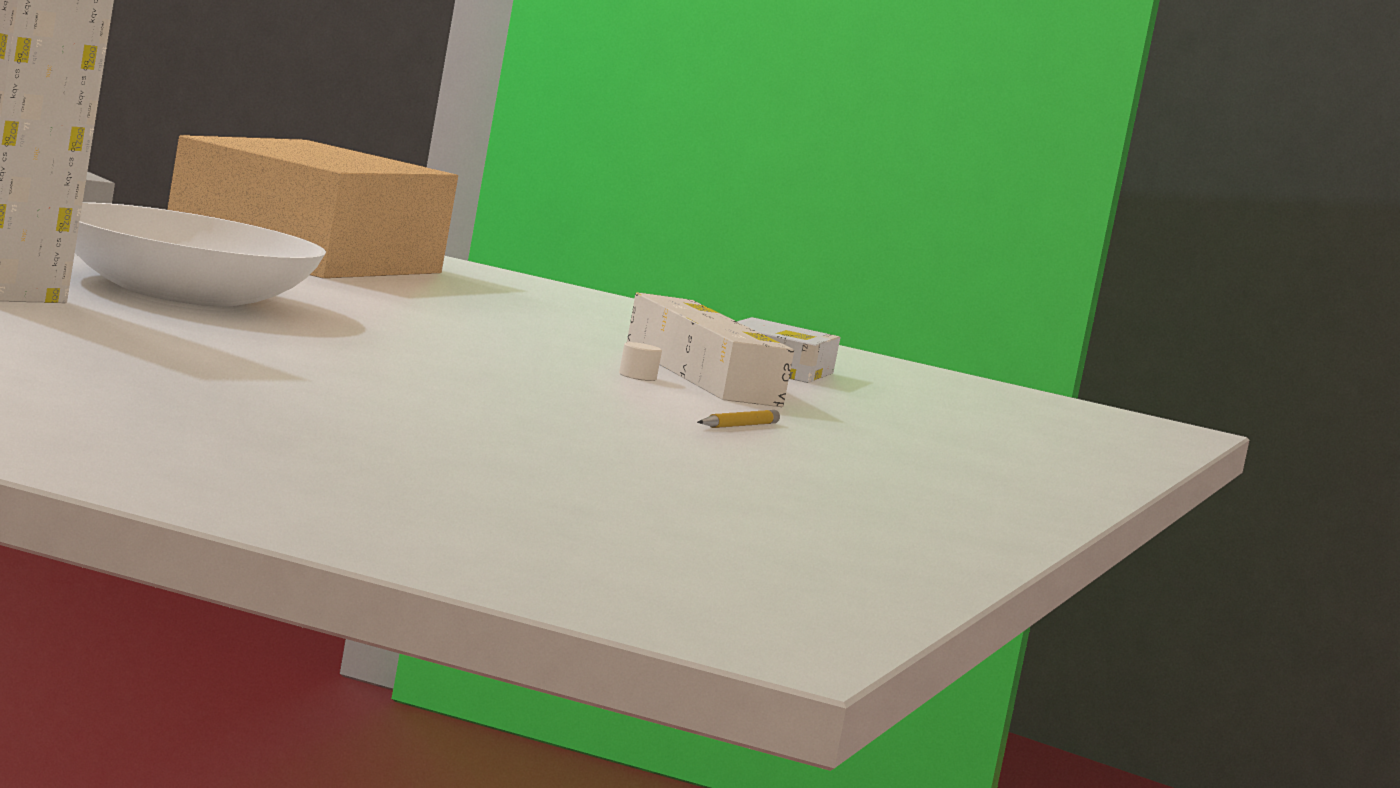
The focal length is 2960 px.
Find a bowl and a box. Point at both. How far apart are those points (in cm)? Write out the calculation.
Bowl: at (189, 264), depth: about 192.9 cm
Box: at (322, 200), depth: about 222.4 cm
Offset across the image: about 7.8 cm
Depth offset = 222.4 - 192.9 = 29.5 cm
Total distance = sqrt(offset across the image^2 + depth offset^2) = sqrt(7.8^2 + 29.5^2) = 30.5 cm
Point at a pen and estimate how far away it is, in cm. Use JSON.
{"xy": [741, 418], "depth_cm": 189.1}
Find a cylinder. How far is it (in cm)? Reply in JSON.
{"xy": [640, 361], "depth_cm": 201.3}
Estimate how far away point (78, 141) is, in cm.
186.1
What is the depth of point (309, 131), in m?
5.197
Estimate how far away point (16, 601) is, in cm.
413.4
